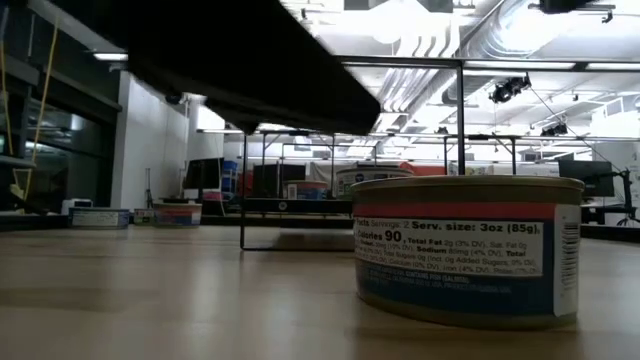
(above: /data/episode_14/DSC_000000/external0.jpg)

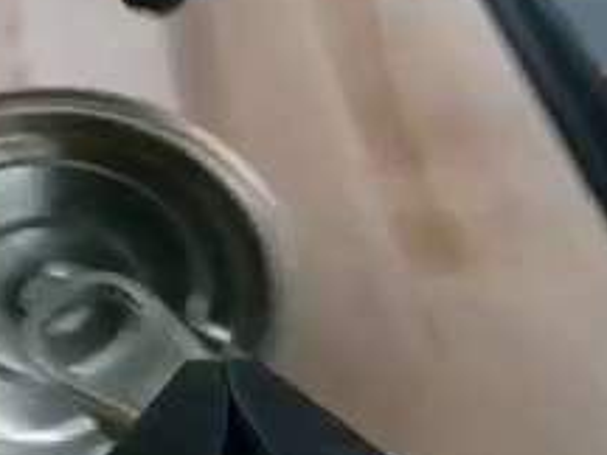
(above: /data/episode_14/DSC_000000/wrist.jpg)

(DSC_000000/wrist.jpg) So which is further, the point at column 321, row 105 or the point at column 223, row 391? The point at column 321, row 105.
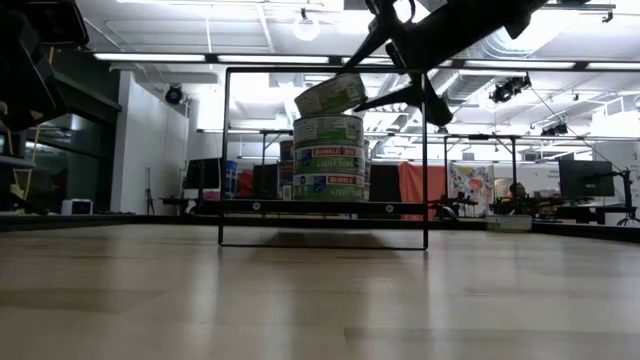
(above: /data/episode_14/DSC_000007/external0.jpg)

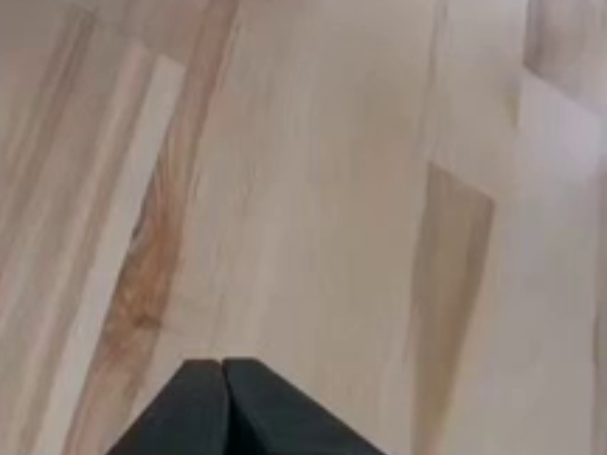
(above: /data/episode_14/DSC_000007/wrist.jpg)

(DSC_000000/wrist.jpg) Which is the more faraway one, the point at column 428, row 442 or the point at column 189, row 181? The point at column 428, row 442.
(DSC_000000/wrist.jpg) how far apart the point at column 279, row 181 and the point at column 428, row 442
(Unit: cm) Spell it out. Seven centimetres.
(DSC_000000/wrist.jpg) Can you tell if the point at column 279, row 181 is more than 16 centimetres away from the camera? Yes.
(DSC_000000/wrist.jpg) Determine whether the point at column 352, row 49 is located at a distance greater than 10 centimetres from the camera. Yes.
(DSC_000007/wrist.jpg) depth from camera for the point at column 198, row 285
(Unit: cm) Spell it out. Twenty-five centimetres.
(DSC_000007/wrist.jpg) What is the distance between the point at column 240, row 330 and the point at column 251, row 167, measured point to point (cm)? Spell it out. Five centimetres.
